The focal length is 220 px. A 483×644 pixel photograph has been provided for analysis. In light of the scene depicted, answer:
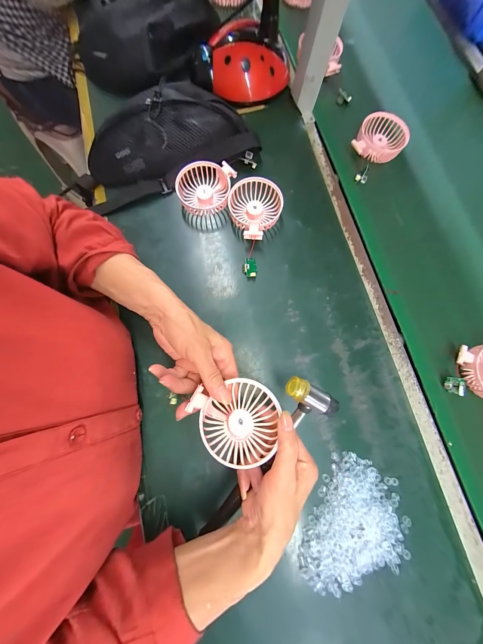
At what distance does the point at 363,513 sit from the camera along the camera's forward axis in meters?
0.297

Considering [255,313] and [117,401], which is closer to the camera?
[117,401]

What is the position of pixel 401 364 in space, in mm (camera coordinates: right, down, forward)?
(252, 67, 350)

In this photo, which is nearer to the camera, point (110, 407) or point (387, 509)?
point (110, 407)

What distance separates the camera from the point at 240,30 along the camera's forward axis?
39.7 cm

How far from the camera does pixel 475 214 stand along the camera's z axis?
0.518 metres

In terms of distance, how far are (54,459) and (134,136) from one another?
451 mm

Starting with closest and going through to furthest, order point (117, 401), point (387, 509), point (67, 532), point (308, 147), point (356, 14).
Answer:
point (67, 532) < point (117, 401) < point (387, 509) < point (308, 147) < point (356, 14)

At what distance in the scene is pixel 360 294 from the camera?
367mm

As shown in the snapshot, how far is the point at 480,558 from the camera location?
0.303 meters

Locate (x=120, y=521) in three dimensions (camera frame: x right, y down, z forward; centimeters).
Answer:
(-14.3, 23.6, 26.5)

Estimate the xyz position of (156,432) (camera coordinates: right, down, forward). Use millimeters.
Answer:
(-123, 159, 322)

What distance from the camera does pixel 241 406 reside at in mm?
263

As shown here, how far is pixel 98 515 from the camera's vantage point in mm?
228

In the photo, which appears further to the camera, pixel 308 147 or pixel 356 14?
pixel 356 14

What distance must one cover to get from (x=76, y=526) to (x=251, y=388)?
0.205 m

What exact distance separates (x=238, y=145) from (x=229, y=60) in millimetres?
172

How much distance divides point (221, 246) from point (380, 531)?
1.539 feet

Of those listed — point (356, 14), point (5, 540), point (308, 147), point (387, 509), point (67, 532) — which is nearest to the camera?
point (5, 540)

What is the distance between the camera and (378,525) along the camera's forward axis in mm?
297

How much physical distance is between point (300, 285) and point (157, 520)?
0.398 metres

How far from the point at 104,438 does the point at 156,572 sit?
13.9 cm

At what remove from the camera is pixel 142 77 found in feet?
1.349
